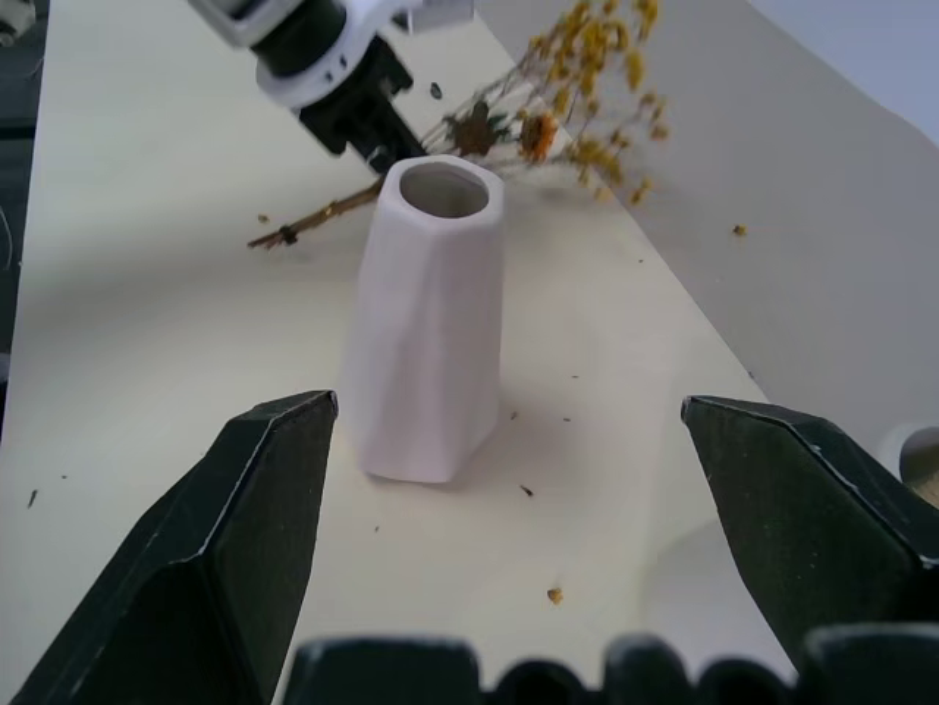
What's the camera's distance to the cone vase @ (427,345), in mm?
214

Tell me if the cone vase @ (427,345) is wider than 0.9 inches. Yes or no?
yes

